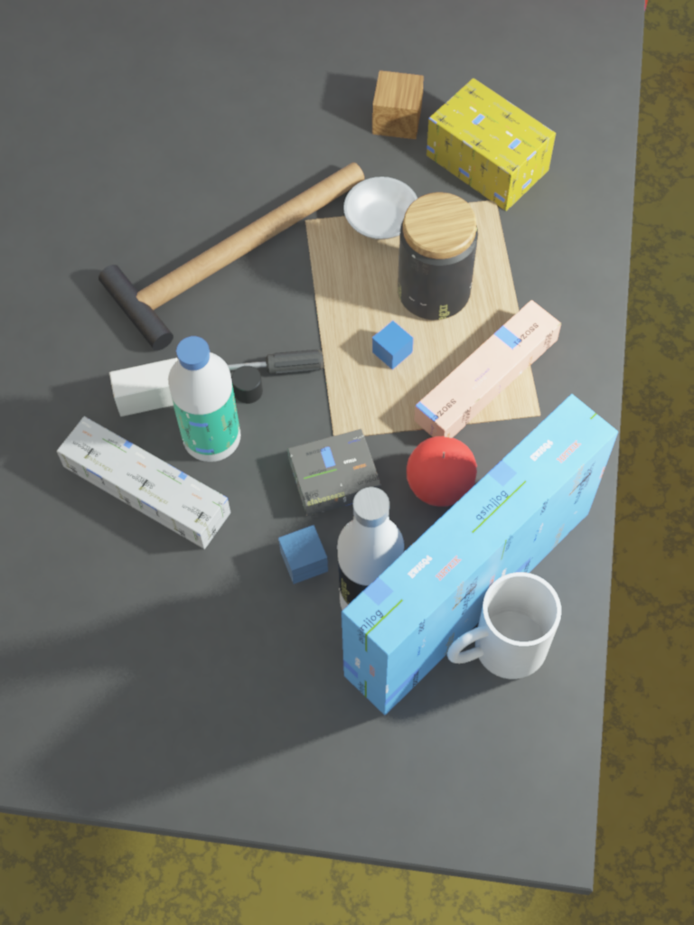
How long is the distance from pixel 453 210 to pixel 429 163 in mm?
214

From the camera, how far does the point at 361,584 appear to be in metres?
1.25

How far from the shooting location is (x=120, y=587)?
4.509 ft

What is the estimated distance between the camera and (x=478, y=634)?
1256 mm

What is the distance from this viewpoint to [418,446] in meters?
1.38

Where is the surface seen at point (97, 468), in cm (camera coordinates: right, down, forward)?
(-25.3, 0.6, 139.0)

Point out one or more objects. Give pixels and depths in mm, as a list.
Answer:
- cube [304, 554]: 1348 mm

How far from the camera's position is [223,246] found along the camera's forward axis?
4.995 feet

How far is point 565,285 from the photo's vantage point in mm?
1525

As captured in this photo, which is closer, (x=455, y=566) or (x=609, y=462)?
(x=455, y=566)

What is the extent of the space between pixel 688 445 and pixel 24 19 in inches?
53.15

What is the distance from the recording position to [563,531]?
4.485ft

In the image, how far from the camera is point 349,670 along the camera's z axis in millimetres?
1299

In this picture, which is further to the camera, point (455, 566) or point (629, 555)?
point (629, 555)

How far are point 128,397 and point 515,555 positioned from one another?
442 mm

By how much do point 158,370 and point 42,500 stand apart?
18.0cm

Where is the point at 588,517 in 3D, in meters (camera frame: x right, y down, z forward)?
(0.247, 0.056, 1.403)

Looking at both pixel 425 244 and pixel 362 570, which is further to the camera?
pixel 425 244
